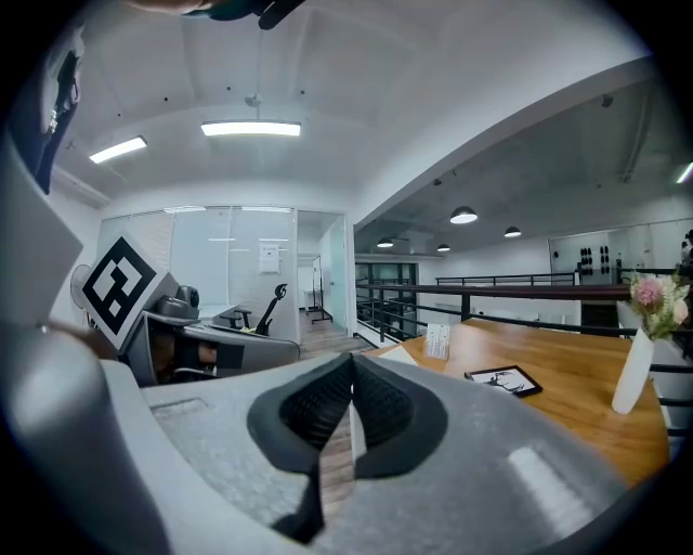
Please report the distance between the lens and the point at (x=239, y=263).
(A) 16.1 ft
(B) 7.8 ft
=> (B) 7.8 ft
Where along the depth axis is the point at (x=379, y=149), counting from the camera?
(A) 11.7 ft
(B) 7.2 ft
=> (B) 7.2 ft
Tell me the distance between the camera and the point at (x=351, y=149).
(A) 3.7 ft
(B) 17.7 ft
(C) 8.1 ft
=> (C) 8.1 ft
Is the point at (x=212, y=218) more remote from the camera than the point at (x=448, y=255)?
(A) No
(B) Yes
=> (A) No
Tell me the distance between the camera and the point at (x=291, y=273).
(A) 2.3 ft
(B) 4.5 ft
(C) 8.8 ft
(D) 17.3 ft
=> (C) 8.8 ft
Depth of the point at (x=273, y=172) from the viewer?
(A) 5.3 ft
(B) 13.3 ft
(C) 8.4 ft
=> (C) 8.4 ft
